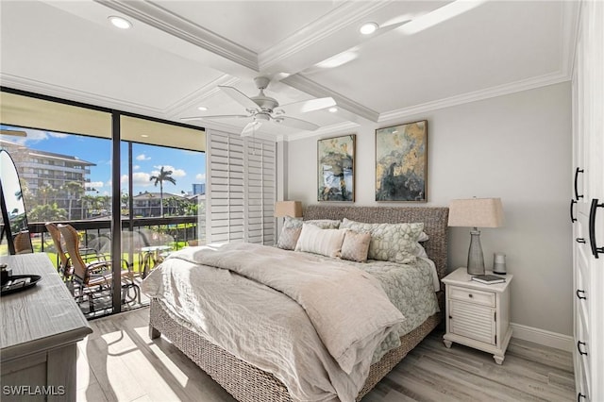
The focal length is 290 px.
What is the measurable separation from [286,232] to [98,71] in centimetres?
265

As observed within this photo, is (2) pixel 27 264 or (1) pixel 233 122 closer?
(2) pixel 27 264

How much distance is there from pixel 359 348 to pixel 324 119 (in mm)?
3132

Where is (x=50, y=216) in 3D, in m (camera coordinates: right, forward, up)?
(-3.02, 3.48, -0.19)

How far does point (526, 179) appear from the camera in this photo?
287 cm

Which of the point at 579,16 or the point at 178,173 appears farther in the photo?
the point at 178,173

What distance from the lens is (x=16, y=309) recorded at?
38.5 inches

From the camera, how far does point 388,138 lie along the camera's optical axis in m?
3.82

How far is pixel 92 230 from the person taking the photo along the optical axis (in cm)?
383

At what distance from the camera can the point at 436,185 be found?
346 centimetres

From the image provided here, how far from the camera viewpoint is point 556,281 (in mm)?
2725

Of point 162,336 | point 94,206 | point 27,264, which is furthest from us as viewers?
point 94,206

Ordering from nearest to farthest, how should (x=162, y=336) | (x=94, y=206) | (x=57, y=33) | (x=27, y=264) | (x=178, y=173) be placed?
1. (x=27, y=264)
2. (x=57, y=33)
3. (x=162, y=336)
4. (x=94, y=206)
5. (x=178, y=173)

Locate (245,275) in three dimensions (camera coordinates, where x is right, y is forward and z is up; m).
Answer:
(-0.43, 2.20, -0.56)

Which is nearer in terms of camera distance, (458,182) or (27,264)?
(27,264)

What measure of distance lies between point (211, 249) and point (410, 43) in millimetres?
2496

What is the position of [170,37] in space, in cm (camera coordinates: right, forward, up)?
(-88, 194, 109)

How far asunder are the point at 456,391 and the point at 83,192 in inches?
175

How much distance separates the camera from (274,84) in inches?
108

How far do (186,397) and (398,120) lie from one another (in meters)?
3.64

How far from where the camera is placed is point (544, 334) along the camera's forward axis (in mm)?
2785

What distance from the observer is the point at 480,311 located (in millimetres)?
2594

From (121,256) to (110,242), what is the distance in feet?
0.68
